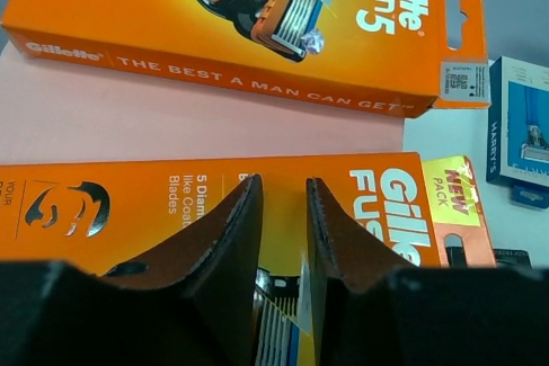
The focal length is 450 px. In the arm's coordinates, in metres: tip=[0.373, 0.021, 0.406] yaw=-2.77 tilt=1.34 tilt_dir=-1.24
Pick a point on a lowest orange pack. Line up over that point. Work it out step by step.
Lowest orange pack: at (79, 208)
Going straight down, the gripper lands at: (284, 190)
Offset right in the image ≈ -0.066 m
Offset up in the image ≈ -0.011 m
Image right, in the arm's axes = (cos(yaw), sin(yaw)) = (cos(-2.77), sin(-2.77)) = (-0.932, -0.363)
Image up, in the arm's axes = (-sin(yaw), cos(yaw)) = (0.363, -0.932)
Move = offset right × image right + offset up × image up = -0.066 × (-0.932, -0.363) + (-0.011) × (0.363, -0.932) = (0.058, 0.034) m
New position = tip + move = (0.373, 0.021) + (0.058, 0.034) = (0.431, 0.055) m
Distance to move = √(0.058² + 0.034²) = 0.067 m
Lined up to begin with (within 0.02 m)? 0.067 ≥ 0.02, so no
